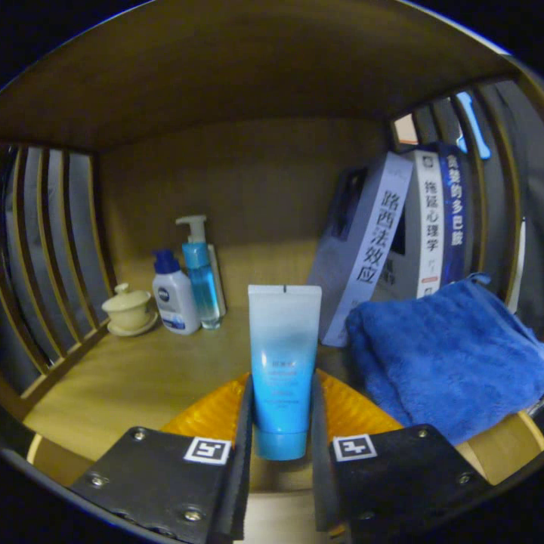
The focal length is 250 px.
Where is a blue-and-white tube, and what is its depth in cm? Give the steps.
Pixel: (282, 363)
Edges: (251, 373), (313, 373)
Size in pixels = 313 − 251 = 62 px
Real size ≈ 3.2 cm
Depth = focal length × real size / size in pixels = 250 × 3.2 / 62 = 12.9 cm
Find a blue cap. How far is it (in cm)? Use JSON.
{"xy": [166, 262], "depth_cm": 30.3}
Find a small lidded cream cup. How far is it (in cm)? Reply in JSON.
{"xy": [128, 308], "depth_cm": 30.5}
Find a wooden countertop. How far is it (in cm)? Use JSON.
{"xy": [135, 378], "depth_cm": 23.2}
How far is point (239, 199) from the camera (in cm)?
36.9
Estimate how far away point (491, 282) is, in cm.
20.2
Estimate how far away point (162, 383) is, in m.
0.227
